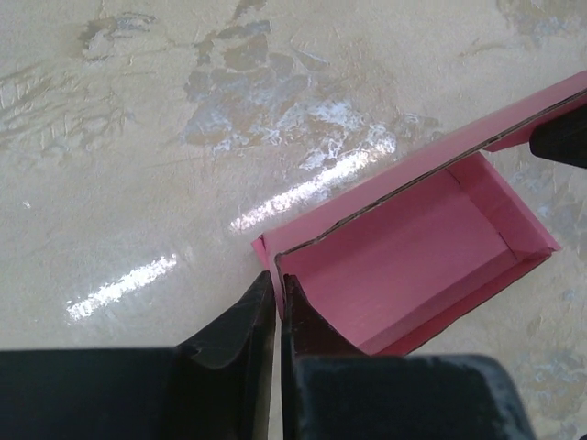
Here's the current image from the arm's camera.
[request] How far is the surface at 73,255 from where the picture was taken? [m] Number only.
[reply] 0.191
[request] What distance is the surface at 290,153 from the camera at? [m] Number only.
[reply] 0.211
[request] Work out how far the surface at 411,261 is from the camera's viewpoint. [m] Number only.
[reply] 0.207
